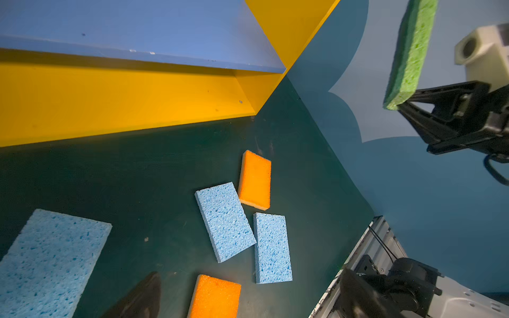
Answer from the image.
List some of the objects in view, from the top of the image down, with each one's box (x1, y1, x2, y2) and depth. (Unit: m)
yellow and blue shelf: [0, 0, 339, 147], 0.287 m
orange sponge: [238, 150, 271, 211], 0.371 m
blue sponge: [195, 182, 256, 263], 0.314 m
blue sponge: [254, 213, 293, 284], 0.333 m
orange sponge: [187, 275, 241, 318], 0.257 m

